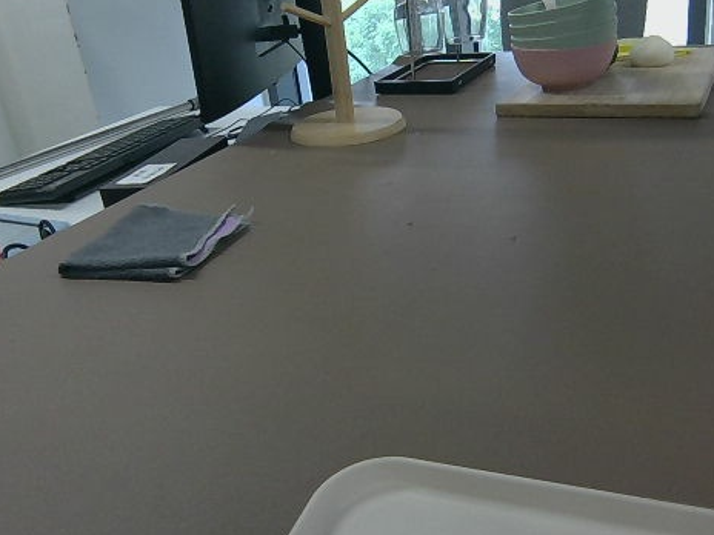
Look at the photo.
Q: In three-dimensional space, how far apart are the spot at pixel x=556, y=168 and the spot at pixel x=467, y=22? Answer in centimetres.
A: 55.3 cm
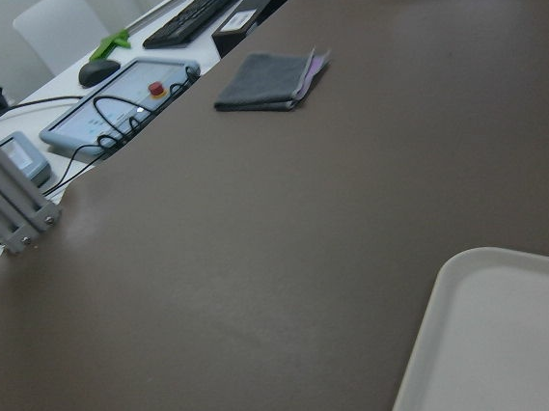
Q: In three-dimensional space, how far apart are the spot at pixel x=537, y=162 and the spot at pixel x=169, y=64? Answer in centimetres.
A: 73.7 cm
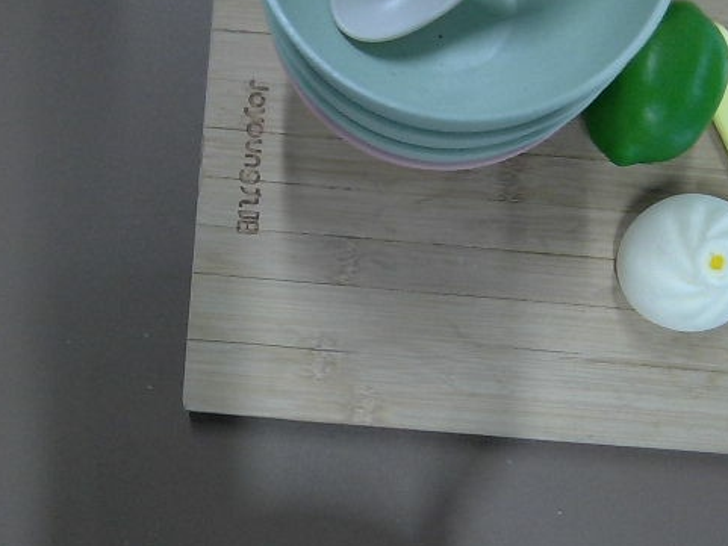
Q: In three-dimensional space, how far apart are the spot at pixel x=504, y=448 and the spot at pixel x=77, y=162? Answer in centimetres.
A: 24.7 cm
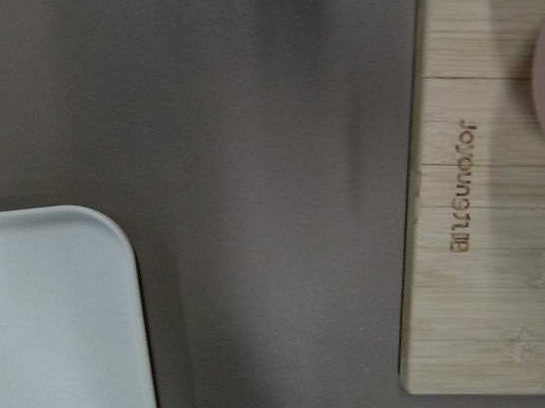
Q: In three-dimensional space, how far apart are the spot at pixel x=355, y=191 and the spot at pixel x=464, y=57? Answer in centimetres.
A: 8.8 cm
